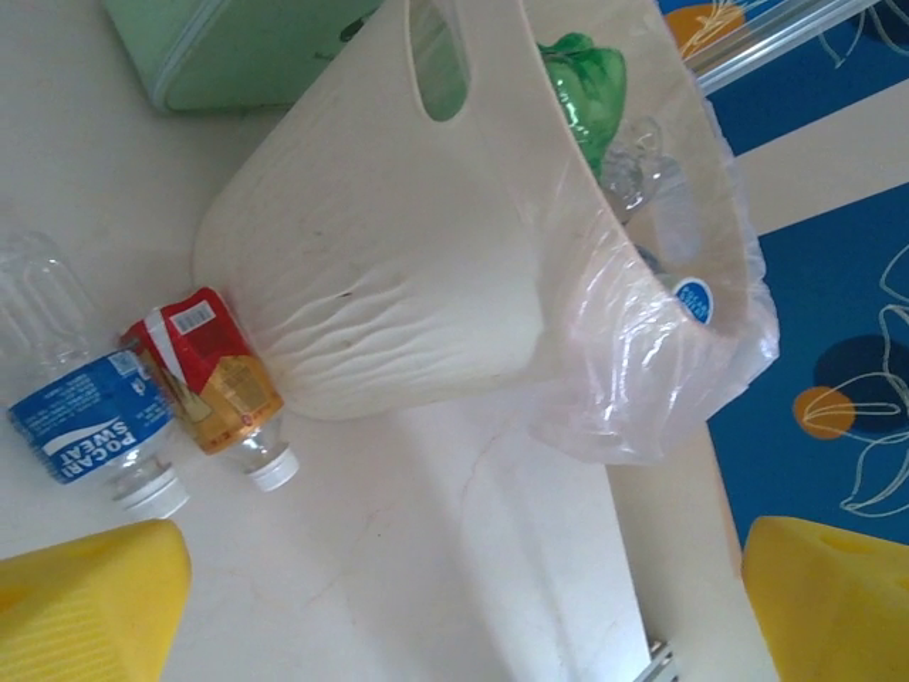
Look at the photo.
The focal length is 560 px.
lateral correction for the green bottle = Right: 4.7 cm
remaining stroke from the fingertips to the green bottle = 16.1 cm
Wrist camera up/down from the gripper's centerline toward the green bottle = Up
